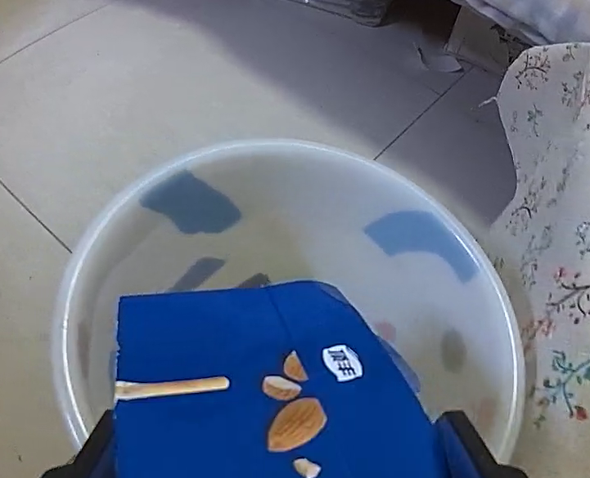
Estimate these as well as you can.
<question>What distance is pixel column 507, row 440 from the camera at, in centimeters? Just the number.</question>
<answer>17.0</answer>
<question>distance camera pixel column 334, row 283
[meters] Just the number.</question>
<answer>0.297</answer>
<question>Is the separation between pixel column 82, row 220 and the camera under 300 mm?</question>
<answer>nope</answer>
